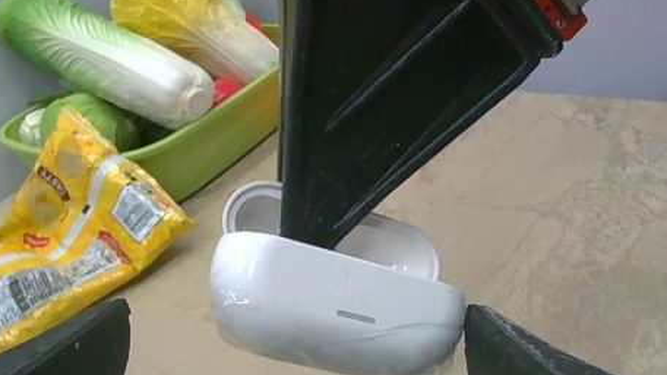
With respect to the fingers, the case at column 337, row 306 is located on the right.
